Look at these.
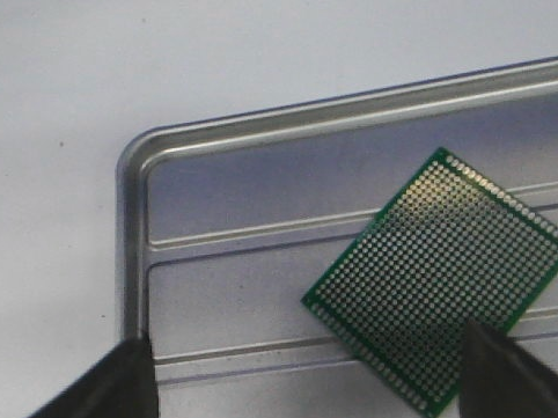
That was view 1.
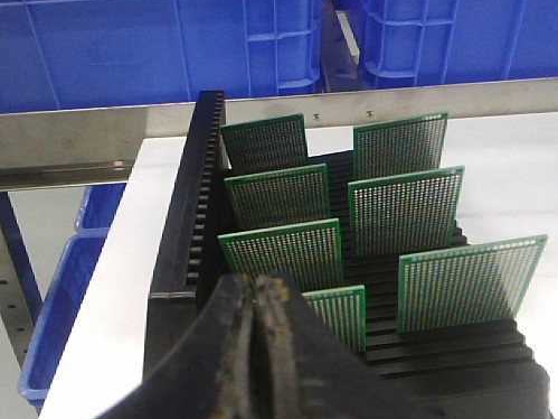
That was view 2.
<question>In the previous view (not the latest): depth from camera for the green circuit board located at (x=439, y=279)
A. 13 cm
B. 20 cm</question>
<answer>B</answer>
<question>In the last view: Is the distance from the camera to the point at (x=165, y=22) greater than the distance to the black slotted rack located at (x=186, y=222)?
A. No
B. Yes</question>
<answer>B</answer>
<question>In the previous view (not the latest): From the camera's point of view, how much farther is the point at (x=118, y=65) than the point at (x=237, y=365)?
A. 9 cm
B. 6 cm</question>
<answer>B</answer>
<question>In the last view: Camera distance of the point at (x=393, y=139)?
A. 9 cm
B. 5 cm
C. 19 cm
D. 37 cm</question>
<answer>D</answer>
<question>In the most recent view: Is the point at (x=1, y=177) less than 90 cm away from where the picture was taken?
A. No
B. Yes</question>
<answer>B</answer>
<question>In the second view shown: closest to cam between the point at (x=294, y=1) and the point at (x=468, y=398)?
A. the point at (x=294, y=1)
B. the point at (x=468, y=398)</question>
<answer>B</answer>
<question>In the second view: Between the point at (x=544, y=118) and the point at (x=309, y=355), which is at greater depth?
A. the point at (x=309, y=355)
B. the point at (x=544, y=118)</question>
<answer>B</answer>
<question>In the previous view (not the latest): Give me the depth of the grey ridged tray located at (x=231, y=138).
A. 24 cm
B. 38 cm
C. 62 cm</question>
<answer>A</answer>
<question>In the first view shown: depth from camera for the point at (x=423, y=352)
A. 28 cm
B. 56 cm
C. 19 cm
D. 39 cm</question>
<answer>C</answer>
